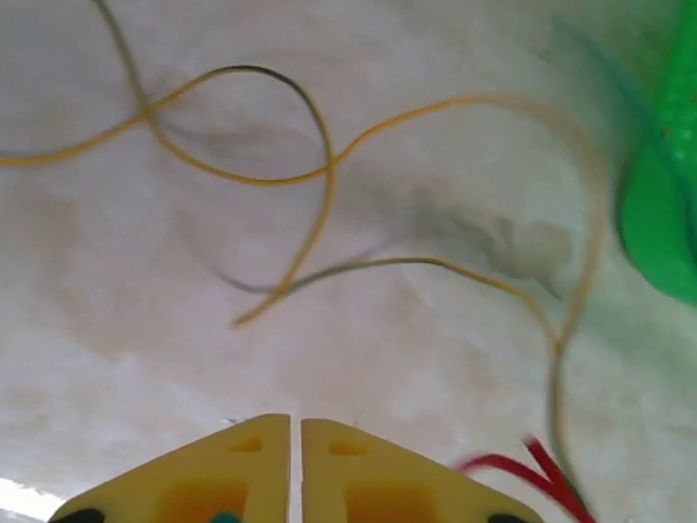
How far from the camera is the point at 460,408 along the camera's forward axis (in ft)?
0.78

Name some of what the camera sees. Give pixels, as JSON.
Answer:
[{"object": "yellow cable", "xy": [10, 154]}]

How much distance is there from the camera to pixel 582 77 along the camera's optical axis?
0.809ft

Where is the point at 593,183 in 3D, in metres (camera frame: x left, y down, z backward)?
(-0.098, -0.032, -0.253)

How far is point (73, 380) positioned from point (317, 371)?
0.08 meters

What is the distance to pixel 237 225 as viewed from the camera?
7.79 inches

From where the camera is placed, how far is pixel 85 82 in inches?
6.93

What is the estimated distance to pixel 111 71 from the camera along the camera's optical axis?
0.586 feet

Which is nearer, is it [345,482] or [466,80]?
[345,482]

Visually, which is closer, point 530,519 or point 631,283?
point 530,519

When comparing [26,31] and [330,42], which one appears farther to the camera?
[330,42]

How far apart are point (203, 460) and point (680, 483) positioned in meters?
0.27

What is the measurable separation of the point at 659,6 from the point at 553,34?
0.185 feet

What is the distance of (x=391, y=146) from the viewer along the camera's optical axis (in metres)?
0.22

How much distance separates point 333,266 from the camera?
0.21 meters

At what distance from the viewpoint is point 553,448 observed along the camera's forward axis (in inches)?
10.02

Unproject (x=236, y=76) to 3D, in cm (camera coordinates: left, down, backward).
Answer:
(3.7, -6.1, -19.4)

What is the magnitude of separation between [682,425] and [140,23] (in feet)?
0.90
